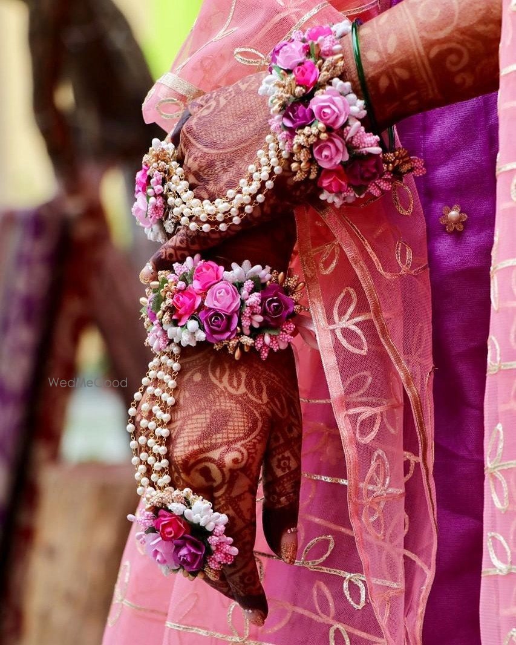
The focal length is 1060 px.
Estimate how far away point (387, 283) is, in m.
0.56
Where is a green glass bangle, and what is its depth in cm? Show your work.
Pixel: (365, 86)
Opposite edges: (353, 20), (385, 149)
Span in pixels = √((385 - 353)² + (149 - 20)²) = 133 px
Real span ≈ 6.6 cm
Depth = focal length · real span / span in pixels = 1060 · 6.6 / 133 = 52.6 cm
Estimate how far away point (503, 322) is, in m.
0.48
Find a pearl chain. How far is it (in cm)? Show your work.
Pixel: (153, 422)
Opposite edges: (143, 495), (174, 343)
Span in pixels = √((174 - 143)² + (495 - 343)²) = 155 px
Real span ≈ 7.9 cm
Depth = focal length · real span / span in pixels = 1060 · 7.9 / 155 = 54.0 cm
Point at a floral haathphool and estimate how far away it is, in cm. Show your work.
Pixel: (327, 120)
Opposite edges: (285, 41), (369, 195)
Span in pixels = √((369 - 285)² + (195 - 41)²) = 175 px
Real span ≈ 8.7 cm
Depth = focal length · real span / span in pixels = 1060 · 8.7 / 175 = 52.7 cm
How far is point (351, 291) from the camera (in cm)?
56.5
